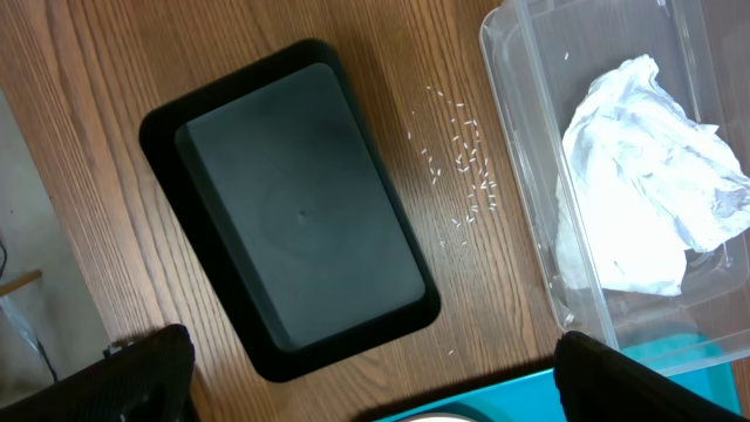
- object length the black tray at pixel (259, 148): 28.7 cm
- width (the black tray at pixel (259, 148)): 19.1 cm
